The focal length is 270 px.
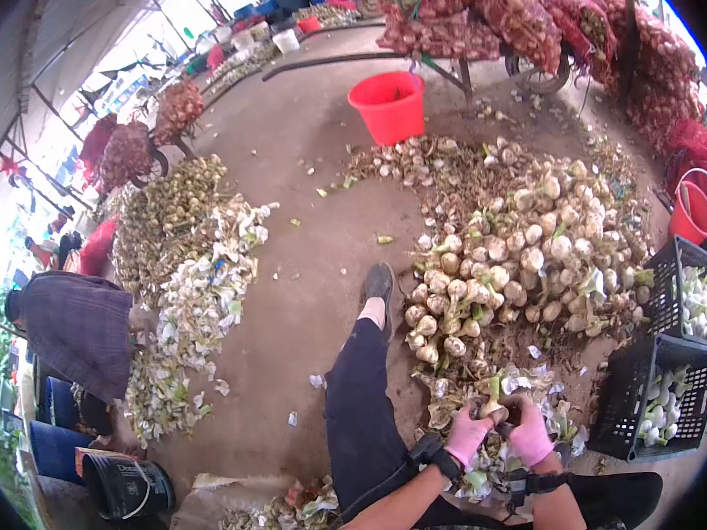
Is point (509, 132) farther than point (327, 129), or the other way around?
point (327, 129)

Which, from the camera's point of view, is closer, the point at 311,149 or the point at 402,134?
the point at 402,134

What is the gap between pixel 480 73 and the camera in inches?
47.49

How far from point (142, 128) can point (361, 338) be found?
2.218 metres

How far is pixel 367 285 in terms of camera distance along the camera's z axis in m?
0.785

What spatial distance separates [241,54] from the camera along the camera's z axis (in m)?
2.699

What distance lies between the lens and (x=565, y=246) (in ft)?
1.675

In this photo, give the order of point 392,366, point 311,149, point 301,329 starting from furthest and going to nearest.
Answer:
point 311,149
point 301,329
point 392,366

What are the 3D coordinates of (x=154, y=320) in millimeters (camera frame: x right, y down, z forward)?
(-1024, 292, 1106)

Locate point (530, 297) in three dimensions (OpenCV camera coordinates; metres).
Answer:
(0.497, 0.092, 0.639)

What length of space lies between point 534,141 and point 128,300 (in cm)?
189.4

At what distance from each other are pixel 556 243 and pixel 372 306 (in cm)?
51.0

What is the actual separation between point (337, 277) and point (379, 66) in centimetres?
149.6

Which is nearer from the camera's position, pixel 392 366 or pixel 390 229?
pixel 392 366

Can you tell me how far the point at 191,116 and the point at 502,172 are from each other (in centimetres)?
171.0

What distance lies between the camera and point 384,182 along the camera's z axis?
100.5cm

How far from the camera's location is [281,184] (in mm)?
1189

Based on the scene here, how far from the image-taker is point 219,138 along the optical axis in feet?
5.639

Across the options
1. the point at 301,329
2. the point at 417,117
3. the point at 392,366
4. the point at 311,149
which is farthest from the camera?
the point at 311,149

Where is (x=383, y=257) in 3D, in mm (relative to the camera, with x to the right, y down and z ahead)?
(94, -23, 863)

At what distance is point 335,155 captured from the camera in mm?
1170

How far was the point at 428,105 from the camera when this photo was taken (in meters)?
1.166

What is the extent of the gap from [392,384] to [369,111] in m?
0.958
